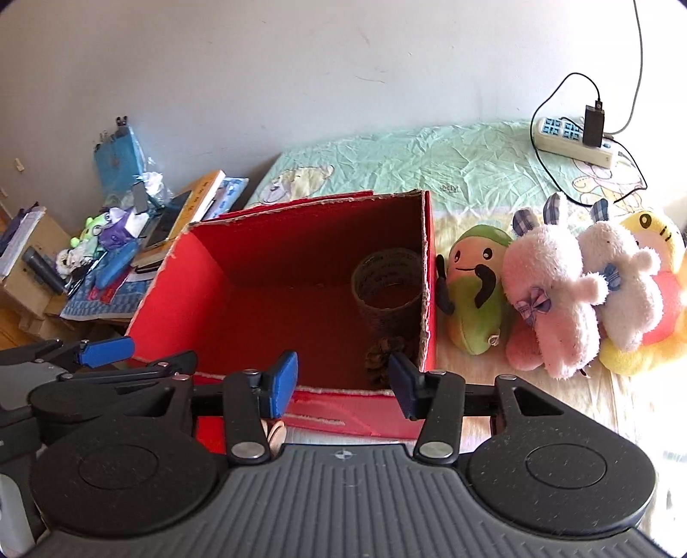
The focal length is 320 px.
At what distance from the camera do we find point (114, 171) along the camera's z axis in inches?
29.64

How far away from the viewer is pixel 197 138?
0.73 m

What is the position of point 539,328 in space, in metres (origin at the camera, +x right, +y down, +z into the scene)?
(0.158, 0.040, 0.225)

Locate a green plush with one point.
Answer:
(475, 288)

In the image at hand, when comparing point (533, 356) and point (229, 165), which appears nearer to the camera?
point (533, 356)

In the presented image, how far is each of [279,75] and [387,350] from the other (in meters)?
0.61

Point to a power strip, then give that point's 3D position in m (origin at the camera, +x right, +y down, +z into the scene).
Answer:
(573, 142), at (0.396, -0.236, 0.413)

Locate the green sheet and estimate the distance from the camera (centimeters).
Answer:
(430, 163), 52.5 centimeters

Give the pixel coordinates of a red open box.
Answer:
(172, 292)

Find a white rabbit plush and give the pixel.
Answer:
(623,279)

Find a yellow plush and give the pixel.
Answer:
(667,244)

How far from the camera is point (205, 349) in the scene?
383 mm

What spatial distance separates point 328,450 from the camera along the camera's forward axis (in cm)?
5.7

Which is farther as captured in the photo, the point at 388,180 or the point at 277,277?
the point at 388,180

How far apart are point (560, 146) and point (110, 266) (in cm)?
98.8

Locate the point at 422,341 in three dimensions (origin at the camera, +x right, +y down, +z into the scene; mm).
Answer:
(46, 37, 184)

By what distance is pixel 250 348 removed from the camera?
37.8cm

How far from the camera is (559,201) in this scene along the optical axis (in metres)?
0.24

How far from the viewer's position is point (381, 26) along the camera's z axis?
0.46 m

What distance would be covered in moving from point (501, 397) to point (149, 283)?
2.163 ft

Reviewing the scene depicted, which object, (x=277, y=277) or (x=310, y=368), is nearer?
(x=310, y=368)

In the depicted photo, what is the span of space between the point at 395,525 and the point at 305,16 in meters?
0.70

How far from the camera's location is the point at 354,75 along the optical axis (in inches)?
21.88
